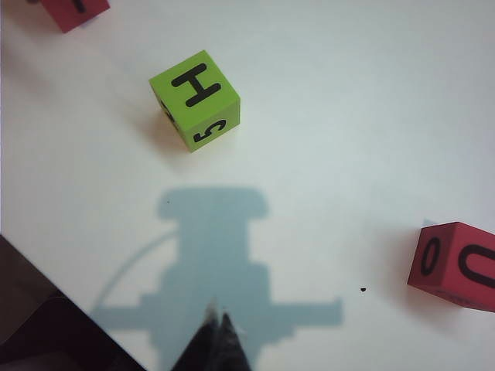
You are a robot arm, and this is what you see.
left or right to line up w/ the green block at (195, 94)?
left

what's the side-to-side gap from the fingers to the red block at (452, 267)
right: 5.8 inches

